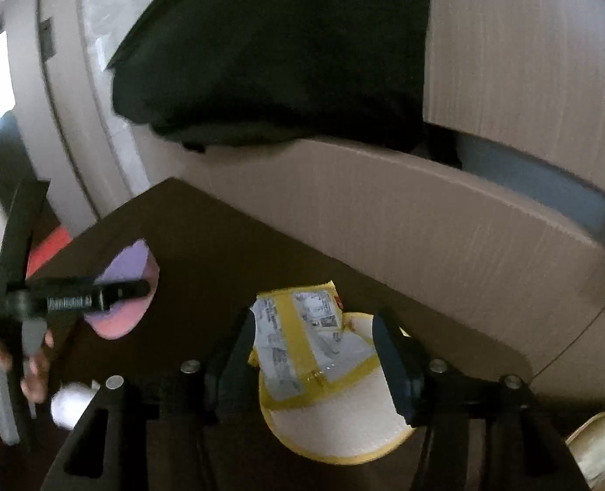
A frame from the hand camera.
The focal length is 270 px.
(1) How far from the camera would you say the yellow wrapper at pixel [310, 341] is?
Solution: 0.166 m
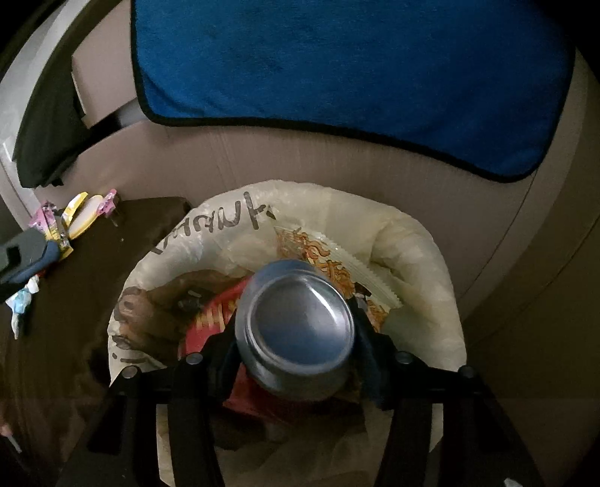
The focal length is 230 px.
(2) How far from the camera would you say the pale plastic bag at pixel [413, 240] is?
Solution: 0.134 m
